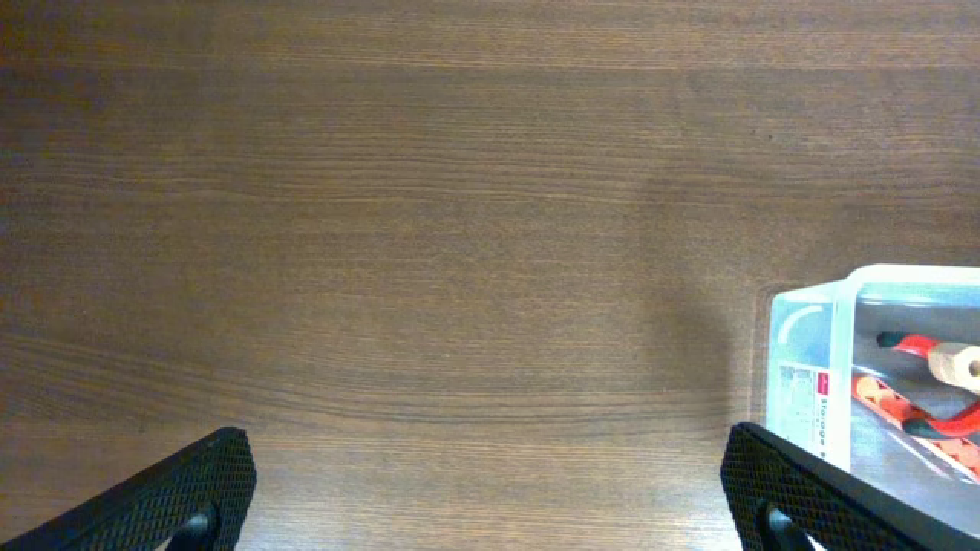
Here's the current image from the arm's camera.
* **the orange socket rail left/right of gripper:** Right
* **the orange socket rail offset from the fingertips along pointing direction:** 193 mm
